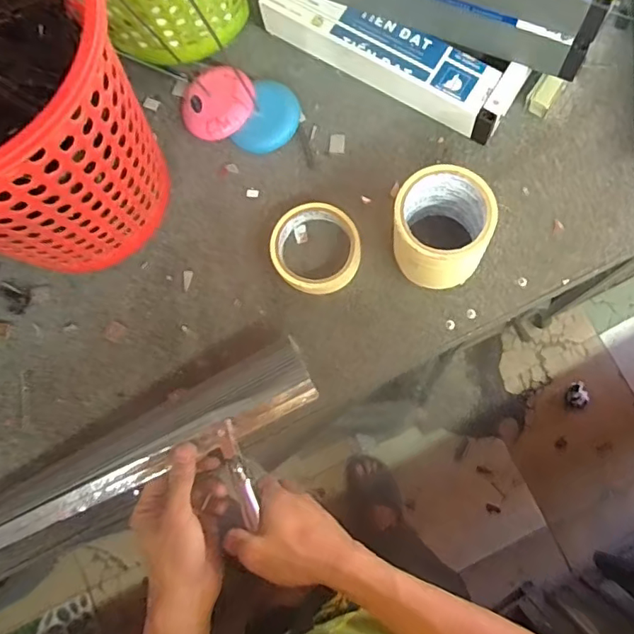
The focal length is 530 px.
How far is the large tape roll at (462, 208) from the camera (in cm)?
52.9
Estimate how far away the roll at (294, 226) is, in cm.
56.6
